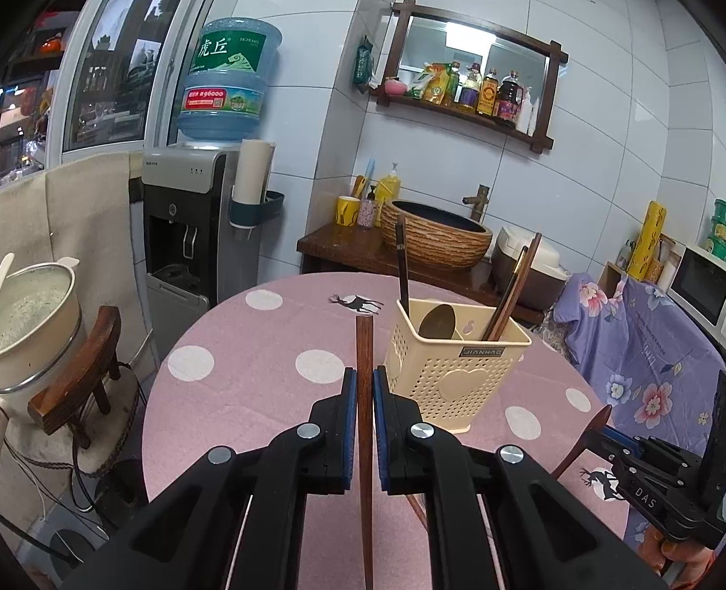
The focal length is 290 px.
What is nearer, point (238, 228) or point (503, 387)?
point (503, 387)

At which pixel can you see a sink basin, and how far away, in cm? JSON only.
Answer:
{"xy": [435, 233], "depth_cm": 77.3}

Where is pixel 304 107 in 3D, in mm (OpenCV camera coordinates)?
(-179, -568, 730)

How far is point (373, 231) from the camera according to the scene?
1085mm

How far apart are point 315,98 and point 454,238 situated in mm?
590

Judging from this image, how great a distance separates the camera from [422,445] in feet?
0.222

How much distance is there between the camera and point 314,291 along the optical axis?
22.84 inches

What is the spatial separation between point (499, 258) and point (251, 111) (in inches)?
32.79

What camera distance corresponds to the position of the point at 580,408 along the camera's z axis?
395 mm

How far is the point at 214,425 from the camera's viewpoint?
0.872 ft

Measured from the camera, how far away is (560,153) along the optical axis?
0.902 meters

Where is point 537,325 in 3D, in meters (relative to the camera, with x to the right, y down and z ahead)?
(0.538, 0.092, 0.772)

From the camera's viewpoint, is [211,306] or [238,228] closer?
[238,228]

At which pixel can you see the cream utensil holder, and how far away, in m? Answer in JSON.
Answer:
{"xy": [452, 376], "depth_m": 0.262}

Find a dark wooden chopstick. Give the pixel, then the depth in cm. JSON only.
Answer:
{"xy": [364, 437], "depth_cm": 11.2}

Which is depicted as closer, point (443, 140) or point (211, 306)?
point (211, 306)

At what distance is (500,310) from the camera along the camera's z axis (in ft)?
1.021

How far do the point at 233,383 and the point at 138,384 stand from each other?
0.278 metres

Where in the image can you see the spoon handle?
[571, 458]

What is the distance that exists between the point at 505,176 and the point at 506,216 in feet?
0.572

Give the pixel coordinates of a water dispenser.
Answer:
[191,221]

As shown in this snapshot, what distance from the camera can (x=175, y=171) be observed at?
59.1cm

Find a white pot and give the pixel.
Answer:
(31, 315)
